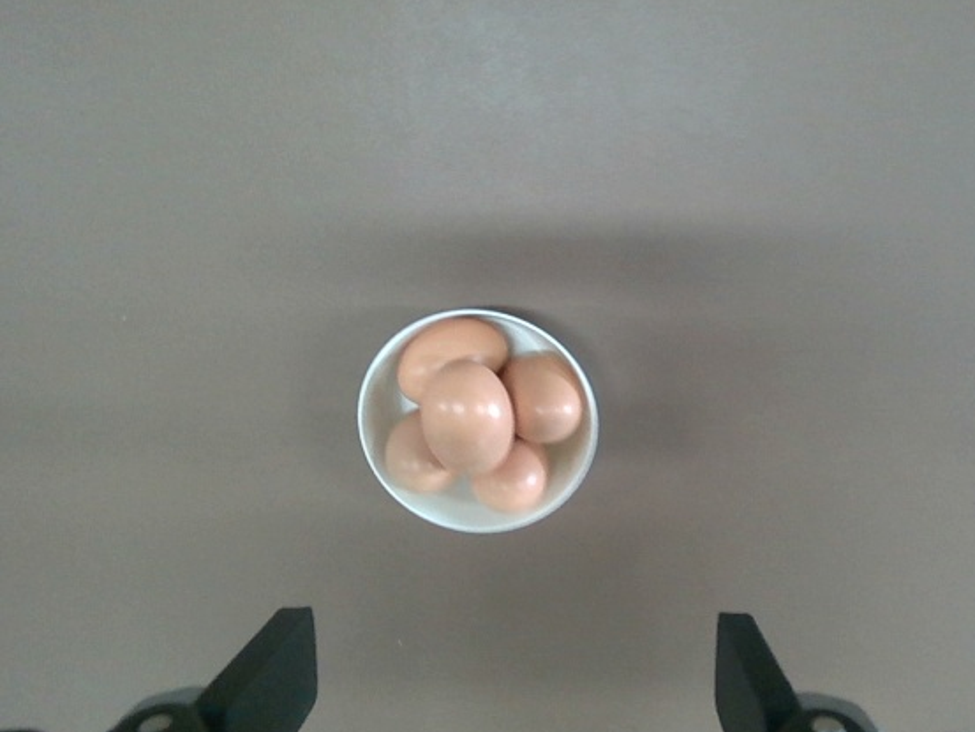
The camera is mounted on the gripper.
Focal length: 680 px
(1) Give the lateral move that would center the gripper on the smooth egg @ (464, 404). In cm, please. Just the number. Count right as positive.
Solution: -3.6
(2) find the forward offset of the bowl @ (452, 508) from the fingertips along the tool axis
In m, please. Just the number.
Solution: 0.194
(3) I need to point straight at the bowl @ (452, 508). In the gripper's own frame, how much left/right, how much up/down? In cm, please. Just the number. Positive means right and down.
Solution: -4.9, 3.1
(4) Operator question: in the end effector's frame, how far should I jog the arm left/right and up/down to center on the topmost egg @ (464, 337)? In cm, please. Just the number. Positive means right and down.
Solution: -3.9, -6.0
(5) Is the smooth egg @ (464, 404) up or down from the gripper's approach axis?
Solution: up
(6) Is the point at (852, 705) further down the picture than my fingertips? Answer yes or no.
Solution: yes
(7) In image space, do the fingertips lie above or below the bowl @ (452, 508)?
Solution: below
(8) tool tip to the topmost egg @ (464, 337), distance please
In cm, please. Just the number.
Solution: 19.7
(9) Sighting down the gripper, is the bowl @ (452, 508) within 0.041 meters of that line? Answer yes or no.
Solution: no
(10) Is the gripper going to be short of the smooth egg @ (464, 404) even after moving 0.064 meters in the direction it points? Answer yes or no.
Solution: yes
